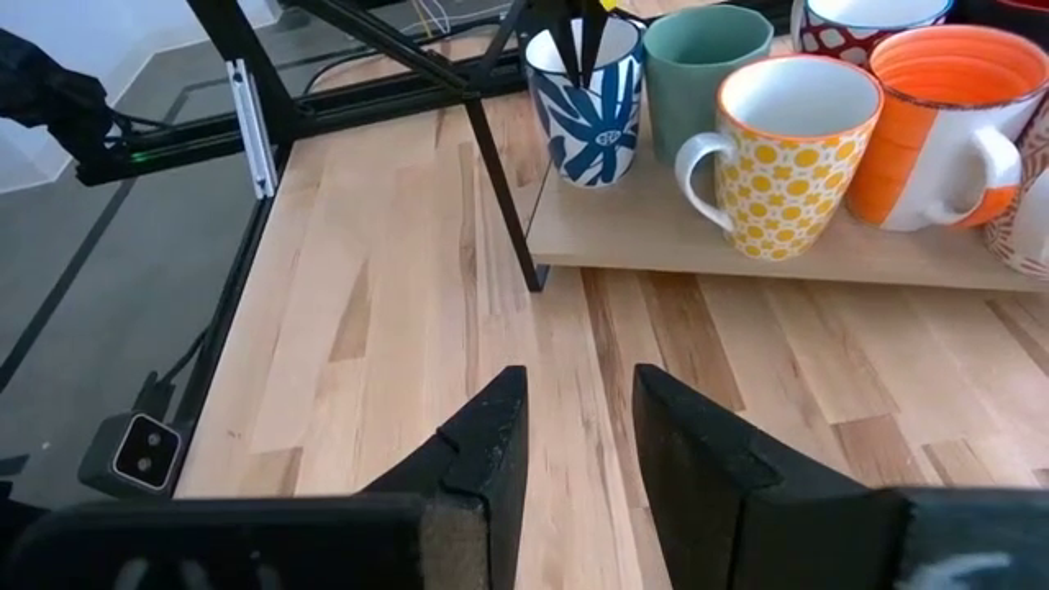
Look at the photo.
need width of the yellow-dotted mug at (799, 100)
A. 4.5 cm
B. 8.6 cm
B

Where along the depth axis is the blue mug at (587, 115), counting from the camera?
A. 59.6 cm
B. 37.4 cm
B

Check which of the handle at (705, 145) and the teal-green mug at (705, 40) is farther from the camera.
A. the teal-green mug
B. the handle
A

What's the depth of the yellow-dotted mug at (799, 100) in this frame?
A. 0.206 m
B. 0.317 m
B

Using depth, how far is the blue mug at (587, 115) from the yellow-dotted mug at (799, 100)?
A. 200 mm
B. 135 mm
B

